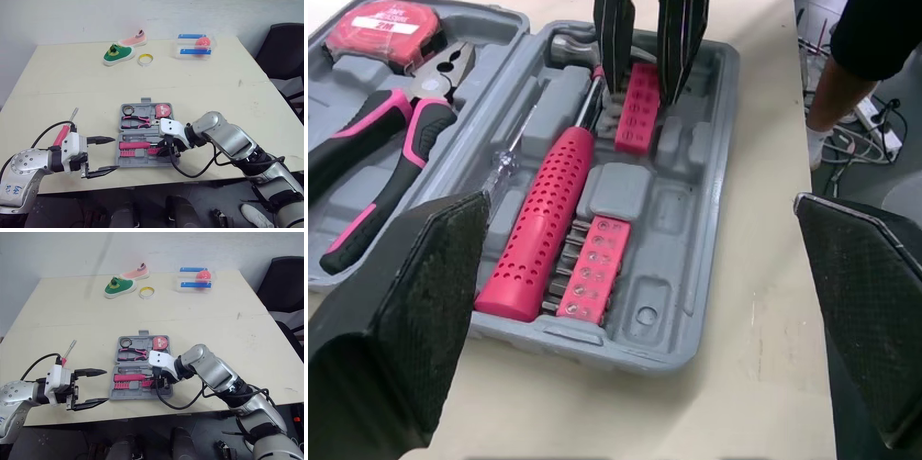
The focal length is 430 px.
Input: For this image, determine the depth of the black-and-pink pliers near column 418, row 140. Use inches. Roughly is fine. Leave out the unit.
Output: 8
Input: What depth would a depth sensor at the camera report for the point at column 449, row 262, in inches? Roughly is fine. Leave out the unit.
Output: 3
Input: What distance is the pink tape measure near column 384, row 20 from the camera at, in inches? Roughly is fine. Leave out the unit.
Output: 10
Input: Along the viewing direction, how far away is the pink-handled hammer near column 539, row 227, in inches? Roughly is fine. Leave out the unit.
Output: 7
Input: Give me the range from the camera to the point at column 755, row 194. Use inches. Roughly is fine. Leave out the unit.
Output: 8
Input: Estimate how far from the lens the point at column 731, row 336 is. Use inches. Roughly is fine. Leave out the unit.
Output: 7
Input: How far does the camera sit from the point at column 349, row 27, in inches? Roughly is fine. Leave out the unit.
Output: 10
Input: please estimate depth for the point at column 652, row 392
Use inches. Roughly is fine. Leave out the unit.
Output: 6
